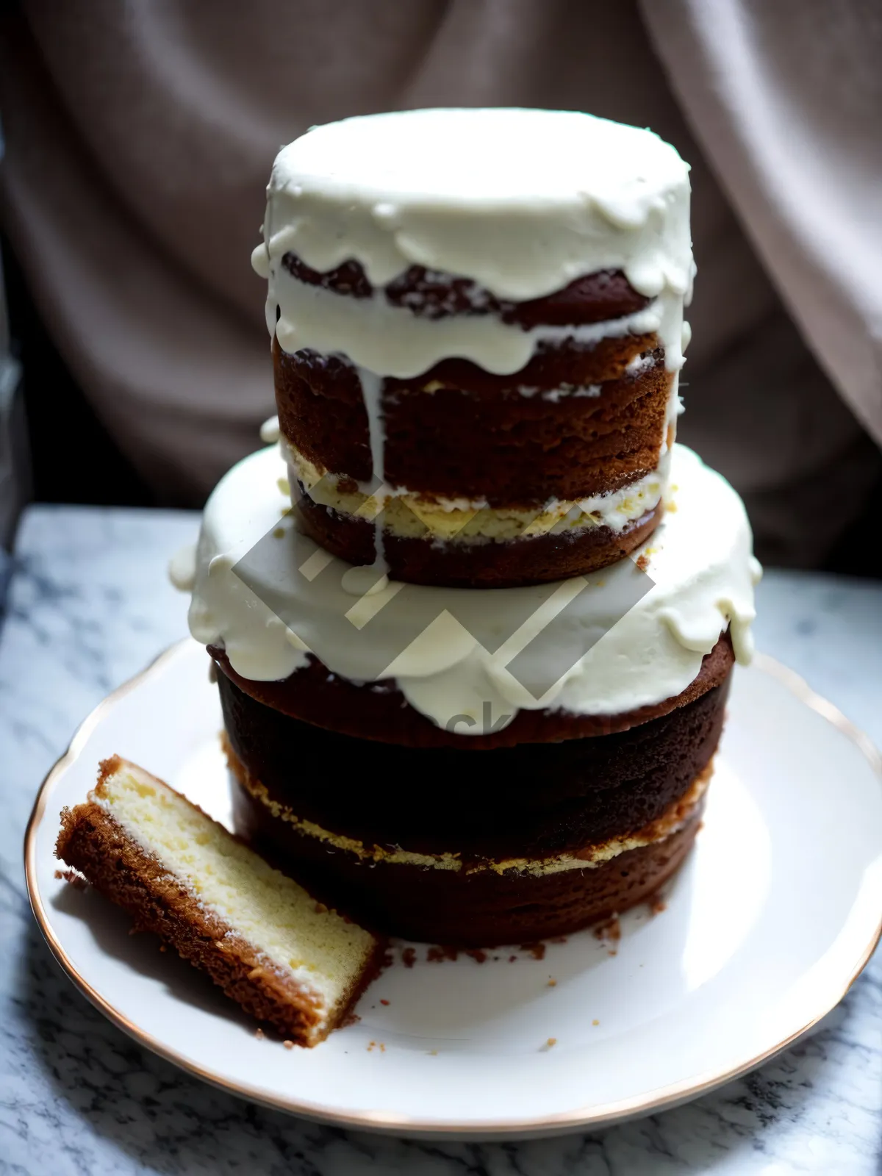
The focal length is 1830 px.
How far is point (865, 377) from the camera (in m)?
0.680
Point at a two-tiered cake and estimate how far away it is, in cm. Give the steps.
Position in the image: (473, 533)
Opposite edges: (473, 938), (479, 115)
Apparent size = sqrt((479 - 473)^2 + (938 - 115)^2) = 823 px
Real size ≈ 22.1 cm
Distance from the camera = focal length * real size / apparent size = 1830 * 22.1 / 823 = 49.1 cm
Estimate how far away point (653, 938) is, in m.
0.540
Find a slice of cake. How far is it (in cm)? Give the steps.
Position in the image: (217, 903)
Opposite edges: (79, 805), (352, 1005)
Apparent size = sqrt((352 - 79)^2 + (1005 - 805)^2) = 338 px
Real size ≈ 9.6 cm
Distance from the camera = focal length * real size / apparent size = 1830 * 9.6 / 338 = 52.0 cm
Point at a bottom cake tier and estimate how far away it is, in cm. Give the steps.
Position in the image: (475, 817)
Opposite edges: (235, 817), (697, 821)
Apparent size = sqrt((697 - 235)^2 + (821 - 817)^2) = 462 px
Real size ≈ 13.2 cm
Distance from the camera = focal length * real size / apparent size = 1830 * 13.2 / 462 = 52.3 cm
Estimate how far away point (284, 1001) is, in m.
0.494
